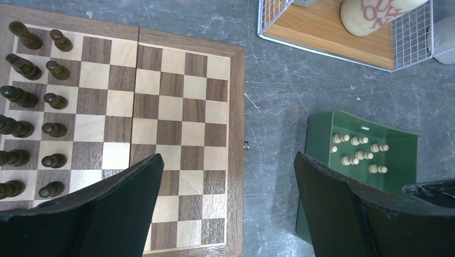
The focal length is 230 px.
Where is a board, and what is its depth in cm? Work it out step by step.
Position in the image: (152, 89)
Endpoints: (35, 130), (243, 132)
Apparent size = sqrt((243 - 35)^2 + (132 - 130)^2) = 208 px
Physical size: about 23.7 cm
Depth = focal length * physical size / apparent size = 230 * 23.7 / 208 = 26.2 cm
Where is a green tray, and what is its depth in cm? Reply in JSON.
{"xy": [330, 123], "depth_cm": 33.9}
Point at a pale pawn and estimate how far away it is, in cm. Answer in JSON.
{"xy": [357, 140], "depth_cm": 41.6}
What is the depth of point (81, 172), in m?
0.251
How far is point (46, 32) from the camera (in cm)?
25.5
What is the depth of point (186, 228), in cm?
28.2
